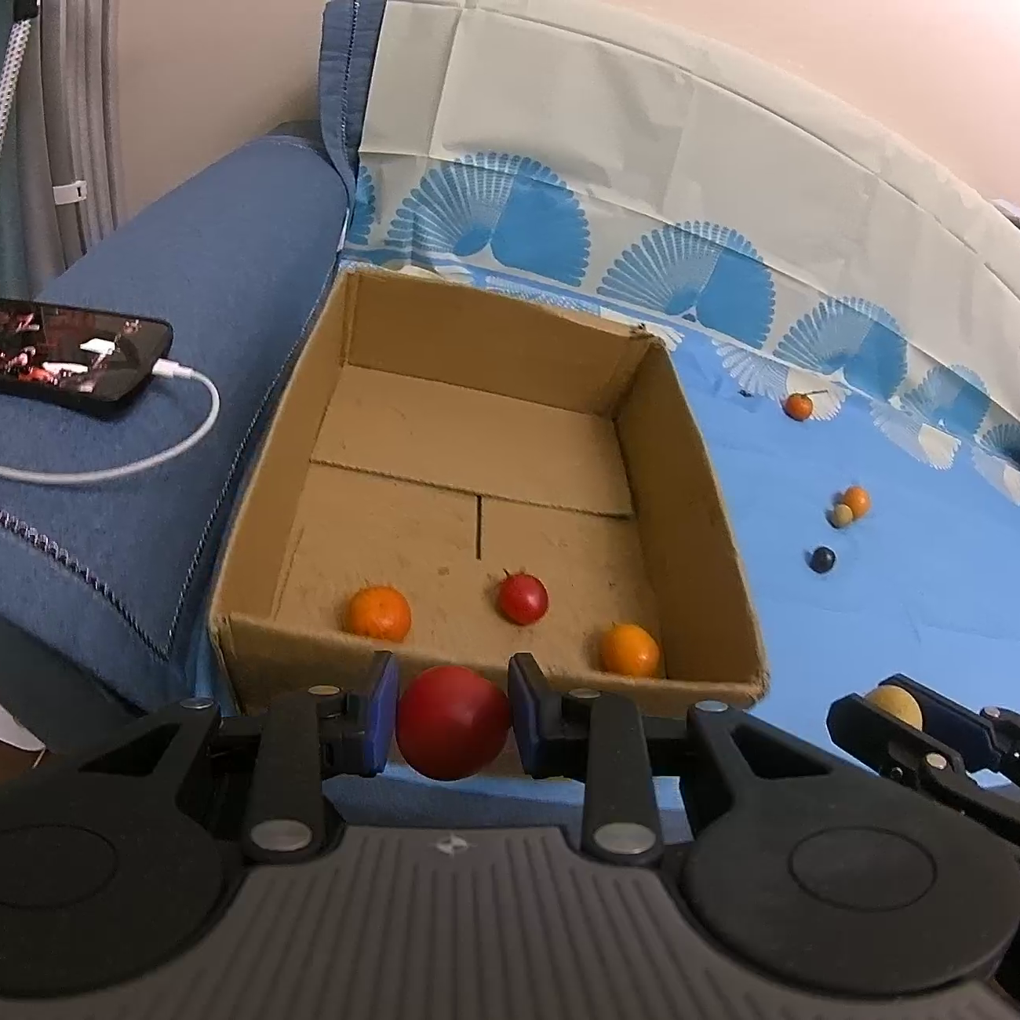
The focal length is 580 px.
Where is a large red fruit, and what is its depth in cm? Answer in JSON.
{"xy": [452, 723], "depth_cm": 13.1}
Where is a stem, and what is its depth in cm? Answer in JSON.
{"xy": [813, 393], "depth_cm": 72.9}
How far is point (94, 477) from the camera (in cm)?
23.3
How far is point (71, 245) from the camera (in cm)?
64.4
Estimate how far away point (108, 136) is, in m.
0.693
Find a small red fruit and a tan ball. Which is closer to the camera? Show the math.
Small red fruit: at (524, 598), depth: about 37.0 cm
Tan ball: at (840, 517), depth: about 55.8 cm
Depths: 37.0 < 55.8
Closer to the camera: small red fruit
